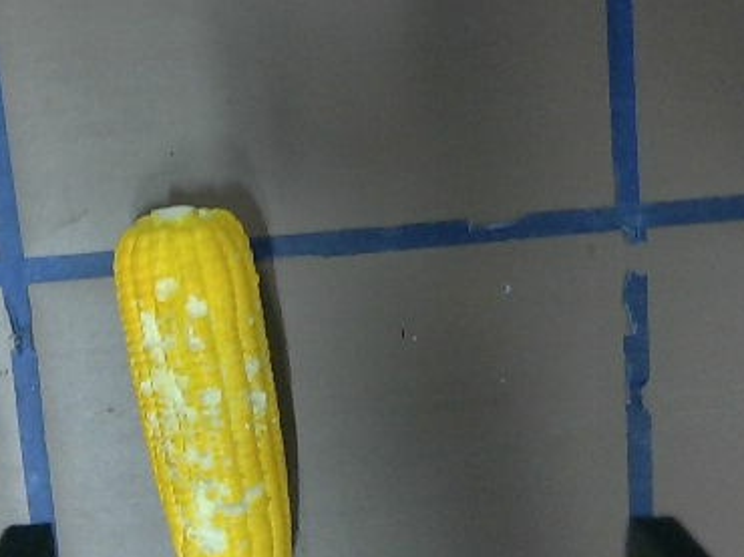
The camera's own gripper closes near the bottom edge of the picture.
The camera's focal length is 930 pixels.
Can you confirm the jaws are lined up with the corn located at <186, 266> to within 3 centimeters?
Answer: no
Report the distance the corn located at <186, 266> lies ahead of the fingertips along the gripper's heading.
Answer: 15.8 centimeters
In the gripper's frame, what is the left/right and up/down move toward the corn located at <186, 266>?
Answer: left: 3.9 centimeters and up: 2.0 centimeters
